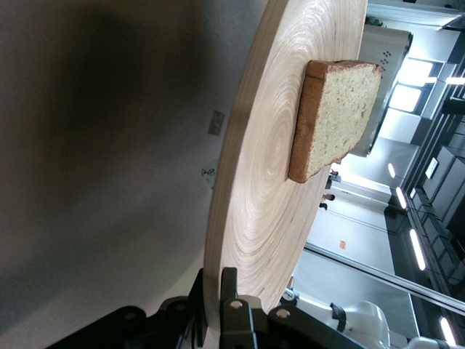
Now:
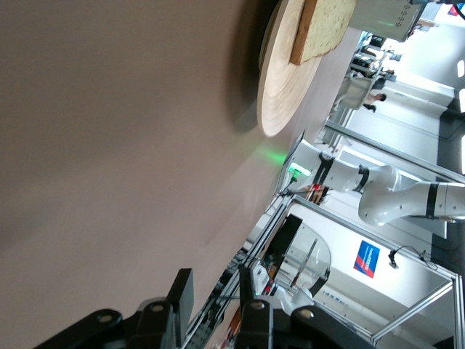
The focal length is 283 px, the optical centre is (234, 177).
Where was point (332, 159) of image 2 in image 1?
[295, 299]
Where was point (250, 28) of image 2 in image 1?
[40, 153]
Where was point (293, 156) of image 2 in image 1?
hidden
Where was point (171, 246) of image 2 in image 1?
out of view
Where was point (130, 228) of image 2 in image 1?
out of view
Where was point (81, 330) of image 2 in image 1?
on the gripper
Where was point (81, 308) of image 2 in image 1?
out of view
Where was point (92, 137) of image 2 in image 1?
out of view
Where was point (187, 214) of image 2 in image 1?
out of view
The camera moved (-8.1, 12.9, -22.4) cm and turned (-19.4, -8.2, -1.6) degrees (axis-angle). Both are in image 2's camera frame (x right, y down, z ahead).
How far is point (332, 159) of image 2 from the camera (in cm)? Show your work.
In image 1: (295, 299)
Lens distortion: small
Without the rotation = (295, 299) rotated by (19.4, 8.2, 1.6) degrees = (330, 201)
Shift in y = 201 - 159 = 42 px
Pixels from centre = 201 - 177 = 24 px
Depth = (focal length × move down - pixels from centre × move ahead) / shift = (283 × 12.9 - 24 × (-22.4)) / 42 = (3650.7 - (-537.6)) / 42 = 4188.3 / 42 = 99.7 cm
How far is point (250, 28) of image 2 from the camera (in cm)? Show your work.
In image 1: (40, 153)
Lens distortion: small
Without the rotation = (40, 153) rotated by (19.4, 8.2, 1.6) degrees = (83, 51)
Shift in x = 83 - 250 = -167 px
Pixels from centre = 83 - 234 = -151 px
Depth = (focal length × move right - pixels from centre × move ahead) / shift = (283 × (-8.1) - (-151) × (-22.4)) / (-167) = (-2292.3 - 3382.4) / (-167) = -5674.7 / (-167) = 34.0 cm
